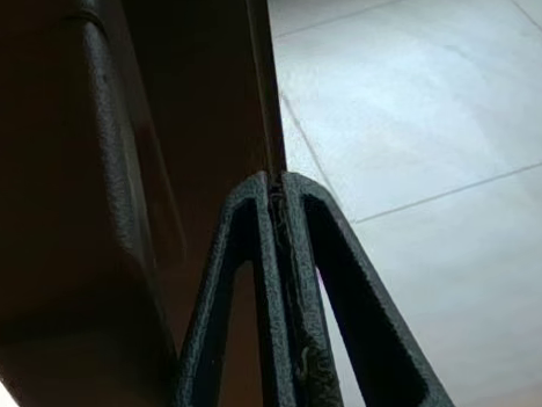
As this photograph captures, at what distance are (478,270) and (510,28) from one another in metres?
0.597

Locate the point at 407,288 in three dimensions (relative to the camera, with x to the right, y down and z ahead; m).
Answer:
(0.226, 0.144, 1.263)

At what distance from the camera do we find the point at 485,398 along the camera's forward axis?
3.783 ft

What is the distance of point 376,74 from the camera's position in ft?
5.099

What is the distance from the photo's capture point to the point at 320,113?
1.498 metres

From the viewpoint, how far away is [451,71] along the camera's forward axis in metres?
1.548

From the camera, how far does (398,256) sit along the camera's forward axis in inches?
51.22

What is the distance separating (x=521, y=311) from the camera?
1236 mm

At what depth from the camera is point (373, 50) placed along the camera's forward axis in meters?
1.589

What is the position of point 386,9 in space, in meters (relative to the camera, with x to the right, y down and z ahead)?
(0.248, -0.418, 1.653)

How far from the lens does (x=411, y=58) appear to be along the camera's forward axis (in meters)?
1.571

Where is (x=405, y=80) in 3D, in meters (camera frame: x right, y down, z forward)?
(0.271, -0.246, 1.541)

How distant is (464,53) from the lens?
1572mm
